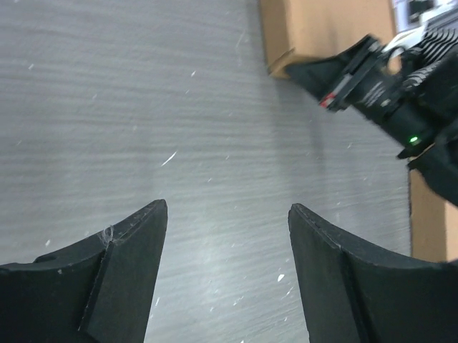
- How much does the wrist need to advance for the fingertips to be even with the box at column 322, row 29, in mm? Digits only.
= 355
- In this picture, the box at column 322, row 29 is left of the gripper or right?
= right
